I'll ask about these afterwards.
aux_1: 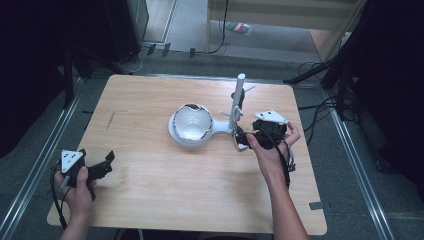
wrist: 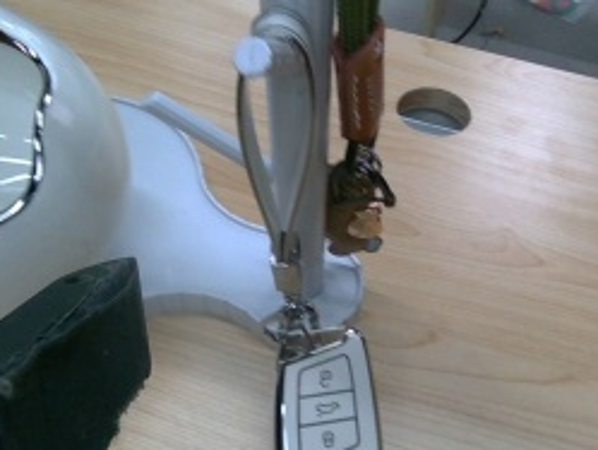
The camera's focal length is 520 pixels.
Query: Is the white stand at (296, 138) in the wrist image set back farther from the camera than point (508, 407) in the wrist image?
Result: No
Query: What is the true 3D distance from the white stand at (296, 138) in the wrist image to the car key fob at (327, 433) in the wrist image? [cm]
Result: 10.6cm
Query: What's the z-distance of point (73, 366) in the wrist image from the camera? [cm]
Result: 7.0cm
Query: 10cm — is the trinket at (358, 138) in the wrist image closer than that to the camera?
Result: No
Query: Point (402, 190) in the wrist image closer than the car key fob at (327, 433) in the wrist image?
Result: No
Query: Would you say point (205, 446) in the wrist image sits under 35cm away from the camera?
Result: Yes
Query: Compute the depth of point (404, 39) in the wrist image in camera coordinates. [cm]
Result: 39.0cm
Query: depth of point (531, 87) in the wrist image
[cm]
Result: 35.5cm
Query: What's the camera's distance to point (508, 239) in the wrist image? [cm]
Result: 27.2cm
